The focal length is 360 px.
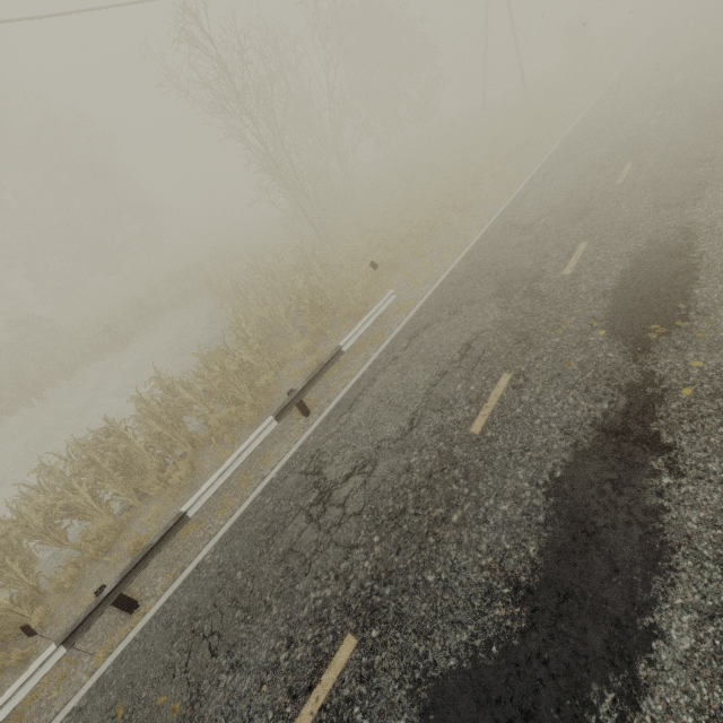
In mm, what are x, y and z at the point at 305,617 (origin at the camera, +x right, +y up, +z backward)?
(-802, -3672, -5188)

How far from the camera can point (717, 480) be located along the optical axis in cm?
450

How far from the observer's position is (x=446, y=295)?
10445 millimetres

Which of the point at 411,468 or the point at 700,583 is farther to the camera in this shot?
the point at 411,468

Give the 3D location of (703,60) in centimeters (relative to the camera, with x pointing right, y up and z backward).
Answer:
(1592, 1403, -1684)

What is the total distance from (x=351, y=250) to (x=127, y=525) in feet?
44.9

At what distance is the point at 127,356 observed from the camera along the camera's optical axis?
20547 mm

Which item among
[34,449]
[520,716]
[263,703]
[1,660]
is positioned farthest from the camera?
[34,449]

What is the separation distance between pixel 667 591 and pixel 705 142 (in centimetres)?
1350

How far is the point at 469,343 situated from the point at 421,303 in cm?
290

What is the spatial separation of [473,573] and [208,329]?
55.5 feet

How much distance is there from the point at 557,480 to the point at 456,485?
4.72 ft

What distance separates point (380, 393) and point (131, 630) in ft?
20.7

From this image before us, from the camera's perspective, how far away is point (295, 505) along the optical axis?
686 centimetres

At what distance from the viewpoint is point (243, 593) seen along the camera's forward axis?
5906mm

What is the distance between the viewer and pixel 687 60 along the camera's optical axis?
701 inches

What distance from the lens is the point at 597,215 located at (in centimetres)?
1025

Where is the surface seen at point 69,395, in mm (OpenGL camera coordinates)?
(-15740, -1857, -19484)

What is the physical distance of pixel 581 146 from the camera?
49.2 ft

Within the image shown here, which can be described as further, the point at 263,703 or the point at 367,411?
the point at 367,411

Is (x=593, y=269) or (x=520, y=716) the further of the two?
(x=593, y=269)

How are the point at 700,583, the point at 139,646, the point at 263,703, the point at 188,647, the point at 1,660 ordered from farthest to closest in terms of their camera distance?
the point at 1,660
the point at 139,646
the point at 188,647
the point at 263,703
the point at 700,583

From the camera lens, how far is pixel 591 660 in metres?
3.75
